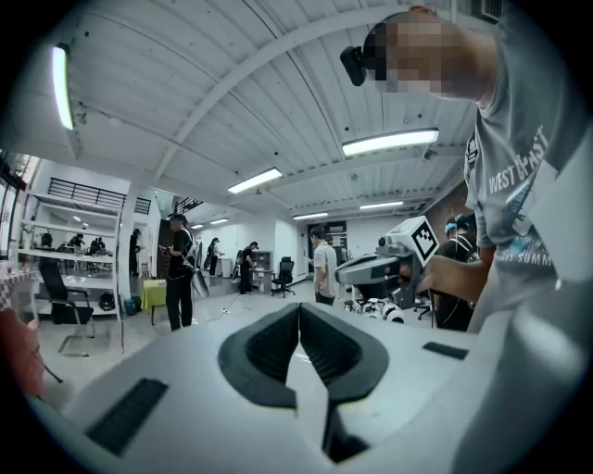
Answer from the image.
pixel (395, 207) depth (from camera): 410 centimeters
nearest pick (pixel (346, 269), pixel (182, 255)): pixel (346, 269)
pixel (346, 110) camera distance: 127 centimeters
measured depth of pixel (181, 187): 265 centimeters
